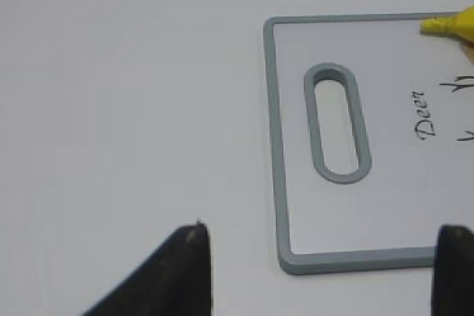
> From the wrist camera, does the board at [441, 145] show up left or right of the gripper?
Right
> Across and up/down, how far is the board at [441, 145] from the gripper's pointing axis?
0.089 m right; 0.106 m down
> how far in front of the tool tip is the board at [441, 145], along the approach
0.301 m
